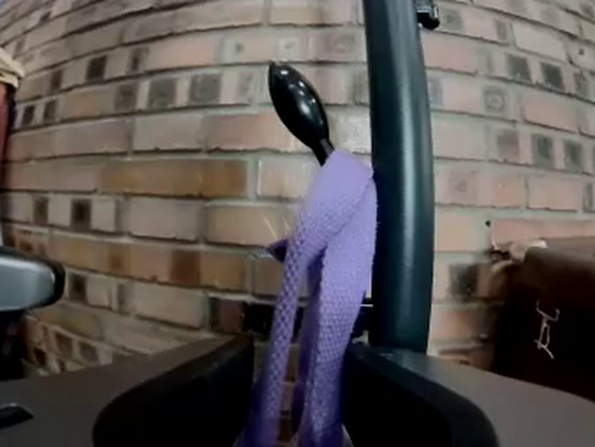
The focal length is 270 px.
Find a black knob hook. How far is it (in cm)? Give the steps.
Pixel: (301, 108)
Edge pixels: (282, 121), (321, 101)
Size in pixels = √((321 − 282)² + (121 − 101)²) = 44 px
Physical size ≈ 1.9 cm
Depth = focal length × physical size ÷ size in pixels = 270 × 1.9 ÷ 44 = 11.7 cm
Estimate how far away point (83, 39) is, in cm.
36.1
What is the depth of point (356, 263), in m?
0.09
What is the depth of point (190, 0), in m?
0.34
